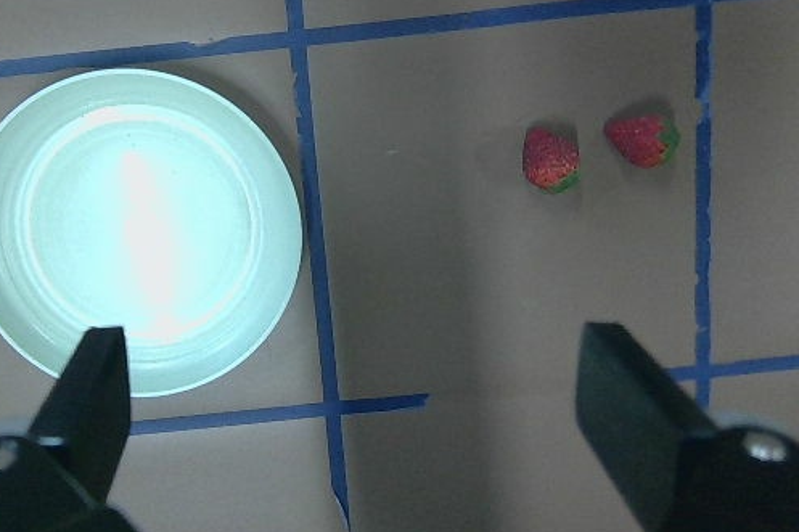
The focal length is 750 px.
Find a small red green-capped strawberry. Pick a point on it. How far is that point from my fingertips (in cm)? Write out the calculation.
Where the fingertips would meet: pixel (351, 348), depth: about 15.9 cm
Small red green-capped strawberry: pixel (550, 156), depth: about 43.1 cm
Forward = object depth - fingertip depth = 43.1 - 15.9 = 27.2 cm
Right of the fingertips: about 13.4 cm
Down from the fingertips: about -4.4 cm
Distance = sqrt(forward^2 + right^2 + down^2) = sqrt(27.2^2 + 13.4^2 + (-4.4)^2) = 30.6 cm
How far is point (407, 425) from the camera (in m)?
0.488
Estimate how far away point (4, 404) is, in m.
0.483
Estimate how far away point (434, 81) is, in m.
0.447
